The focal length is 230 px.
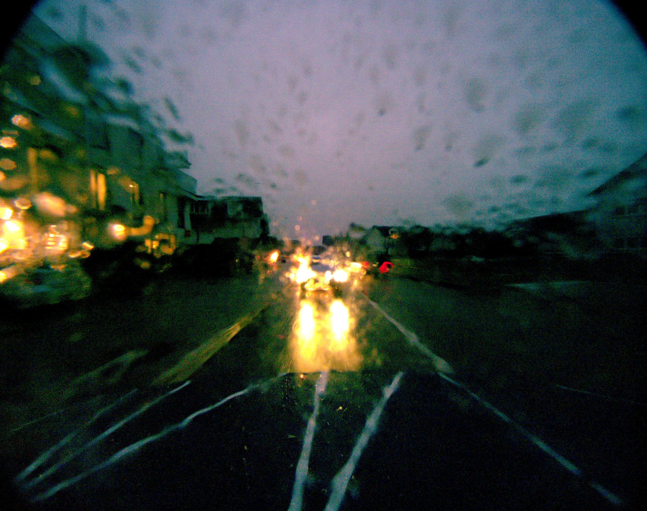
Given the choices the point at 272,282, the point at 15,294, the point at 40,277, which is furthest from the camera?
the point at 272,282

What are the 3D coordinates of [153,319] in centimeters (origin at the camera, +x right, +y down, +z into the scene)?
(-424, 153, 563)

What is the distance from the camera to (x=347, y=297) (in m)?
8.95

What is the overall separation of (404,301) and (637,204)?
82.8 feet

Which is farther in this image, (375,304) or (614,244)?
(614,244)

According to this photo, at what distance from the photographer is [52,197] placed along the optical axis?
9745mm

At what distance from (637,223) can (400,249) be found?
4213cm

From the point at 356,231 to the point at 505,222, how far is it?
140 feet

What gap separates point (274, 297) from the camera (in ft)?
30.3

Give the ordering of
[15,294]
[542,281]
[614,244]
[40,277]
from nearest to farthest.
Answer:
1. [15,294]
2. [40,277]
3. [542,281]
4. [614,244]

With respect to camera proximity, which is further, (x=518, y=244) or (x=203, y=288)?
(x=518, y=244)

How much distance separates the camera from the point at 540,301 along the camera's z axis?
6781 millimetres

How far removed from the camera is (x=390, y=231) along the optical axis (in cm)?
6026

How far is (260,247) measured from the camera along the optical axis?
28925mm

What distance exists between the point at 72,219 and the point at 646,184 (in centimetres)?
3717

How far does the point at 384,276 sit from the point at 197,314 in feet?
34.2

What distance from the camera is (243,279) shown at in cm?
1437

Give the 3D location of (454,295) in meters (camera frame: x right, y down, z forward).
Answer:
(5.01, 1.44, 8.75)

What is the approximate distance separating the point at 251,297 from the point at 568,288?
1187 centimetres

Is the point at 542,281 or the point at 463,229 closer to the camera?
the point at 542,281

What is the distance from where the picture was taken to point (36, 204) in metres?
8.90

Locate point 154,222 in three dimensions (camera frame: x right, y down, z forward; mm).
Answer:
(-11831, -2454, 15796)

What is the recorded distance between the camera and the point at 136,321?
543 centimetres
